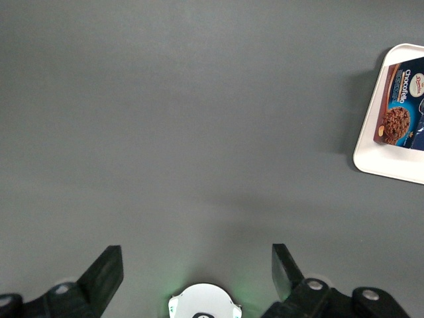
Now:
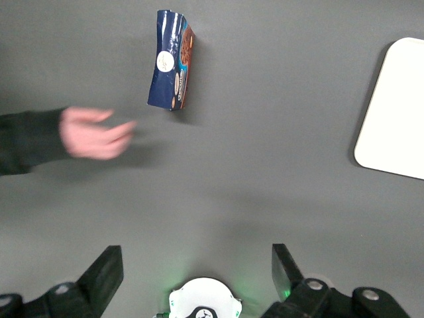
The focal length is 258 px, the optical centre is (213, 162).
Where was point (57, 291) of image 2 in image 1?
on the gripper
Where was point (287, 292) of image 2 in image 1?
on the gripper
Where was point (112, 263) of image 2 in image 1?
on the gripper
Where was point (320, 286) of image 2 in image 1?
on the gripper
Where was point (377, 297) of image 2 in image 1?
on the gripper
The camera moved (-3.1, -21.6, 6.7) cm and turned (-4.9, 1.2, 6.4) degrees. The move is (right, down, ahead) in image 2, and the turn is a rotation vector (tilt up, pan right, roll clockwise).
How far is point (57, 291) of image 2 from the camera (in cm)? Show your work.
Same point in image 1: it moves with the camera, so can't triangulate
Estimated depth ≈ 10.2 cm
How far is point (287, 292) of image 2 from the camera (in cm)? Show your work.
Same point in image 1: it moves with the camera, so can't triangulate
Estimated depth ≈ 11.3 cm
